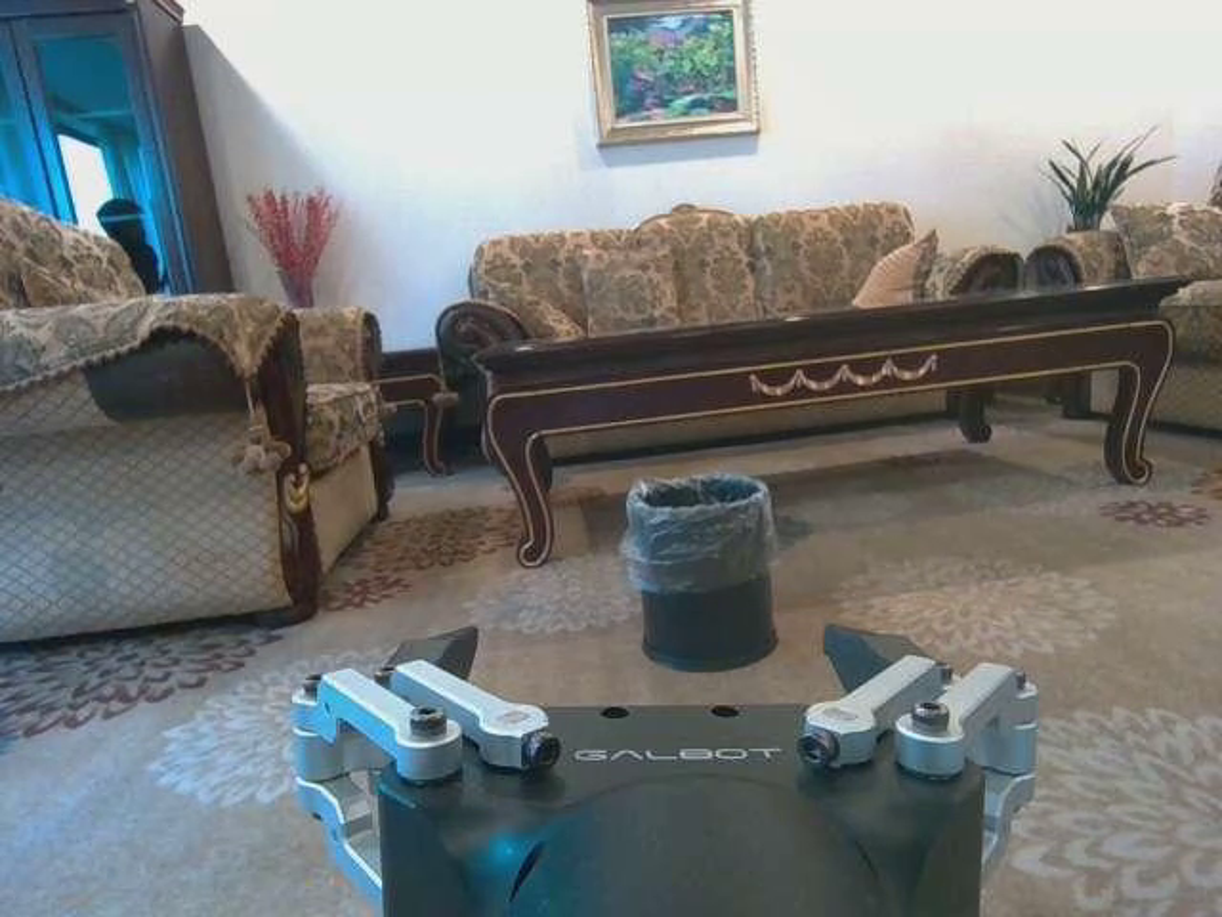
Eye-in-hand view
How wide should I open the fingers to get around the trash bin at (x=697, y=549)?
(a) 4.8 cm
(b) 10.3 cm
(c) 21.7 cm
c

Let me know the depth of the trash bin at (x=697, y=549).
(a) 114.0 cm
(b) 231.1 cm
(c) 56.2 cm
a

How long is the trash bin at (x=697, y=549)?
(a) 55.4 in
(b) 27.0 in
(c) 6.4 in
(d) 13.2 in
d

